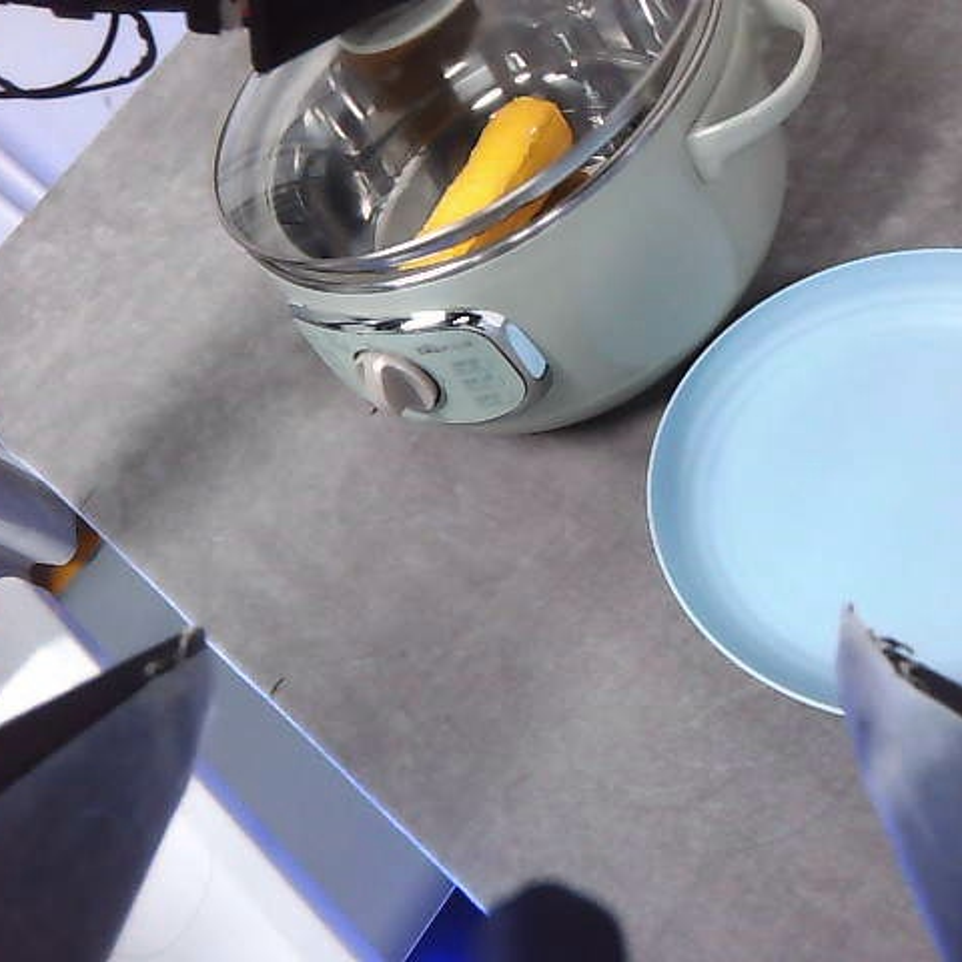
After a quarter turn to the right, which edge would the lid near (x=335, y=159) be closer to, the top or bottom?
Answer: top
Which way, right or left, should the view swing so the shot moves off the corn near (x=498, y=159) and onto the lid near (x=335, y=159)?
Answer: left
